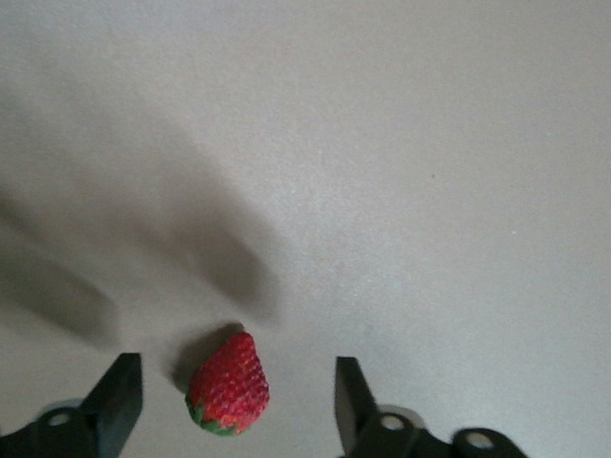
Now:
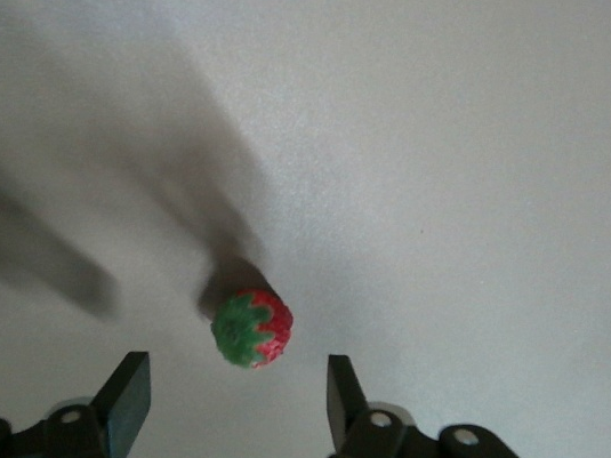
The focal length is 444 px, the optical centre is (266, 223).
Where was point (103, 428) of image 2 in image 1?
on the gripper
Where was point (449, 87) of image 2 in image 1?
[432, 8]
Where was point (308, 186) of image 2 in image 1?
[299, 131]
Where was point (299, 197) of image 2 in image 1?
[291, 144]
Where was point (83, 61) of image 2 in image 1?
[45, 13]
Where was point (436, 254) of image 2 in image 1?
[456, 201]
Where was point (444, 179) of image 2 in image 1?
[448, 113]
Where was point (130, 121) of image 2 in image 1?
[100, 74]
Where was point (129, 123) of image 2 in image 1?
[99, 76]
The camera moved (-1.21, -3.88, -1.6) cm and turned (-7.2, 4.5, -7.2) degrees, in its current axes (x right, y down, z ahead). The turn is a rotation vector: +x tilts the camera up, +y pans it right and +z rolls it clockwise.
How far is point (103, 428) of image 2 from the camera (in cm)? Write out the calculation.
Match in image 1: it moves with the camera, so can't triangulate
Depth ≈ 11.6 cm
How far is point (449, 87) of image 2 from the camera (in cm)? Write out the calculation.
Match in image 1: (432, 8)
Lens distortion: small
With the camera's turn undone = (432, 8) rotated by (7.2, -4.5, 7.2) degrees = (433, -36)
Shift in y = -36 − 87 = -123 px
Pixels from centre = -36 − 223 = -259 px
Depth = (focal length × move down − pixels from centre × move ahead) ÷ shift = (444 × (-3.88) − (-259) × (-1.6)) ÷ (-123) = (-1722.72 − 414.4) ÷ (-123) = -2137.12 ÷ (-123) = 17.4 cm
